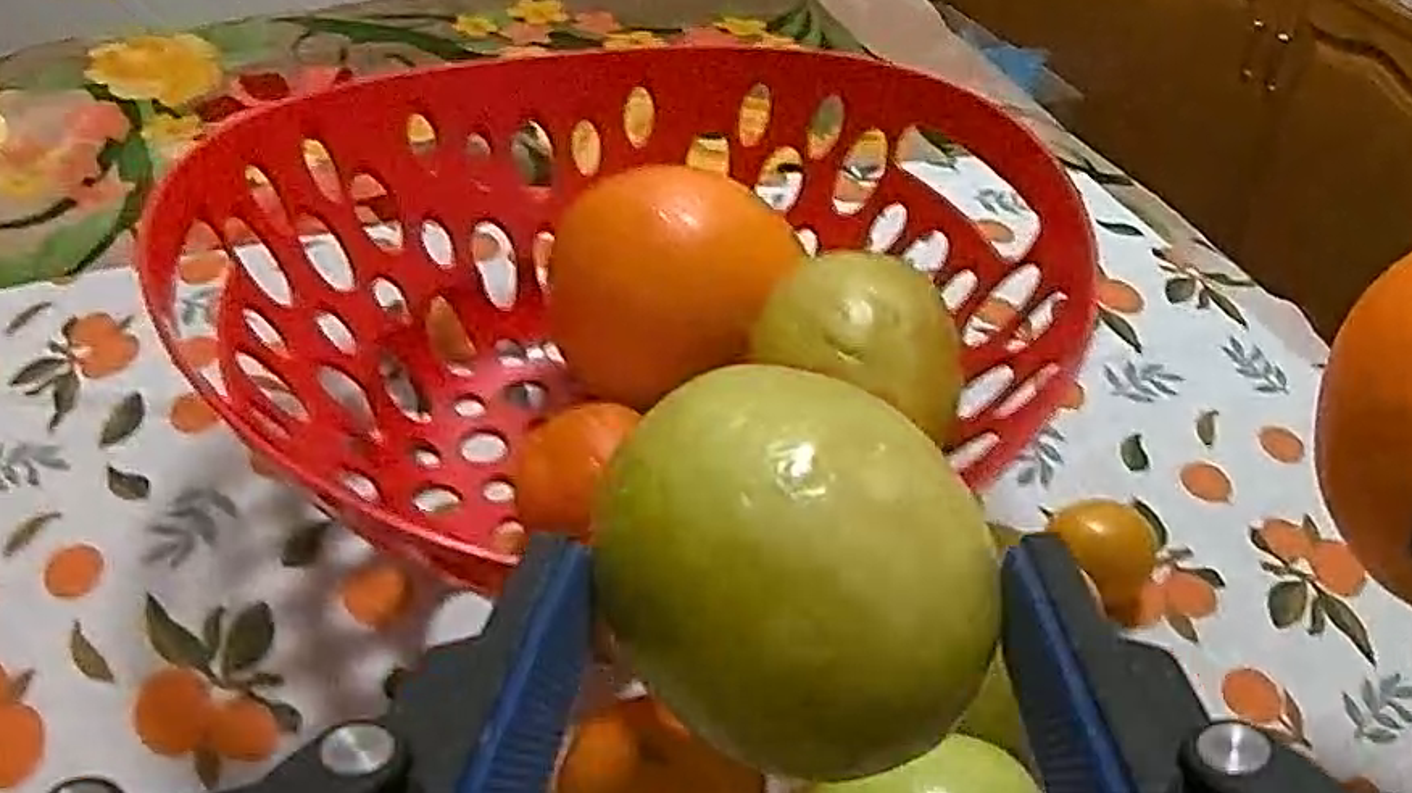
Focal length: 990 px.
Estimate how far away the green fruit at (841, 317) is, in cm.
25.2
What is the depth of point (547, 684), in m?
0.10
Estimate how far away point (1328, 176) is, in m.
1.39
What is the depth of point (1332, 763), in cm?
23.9
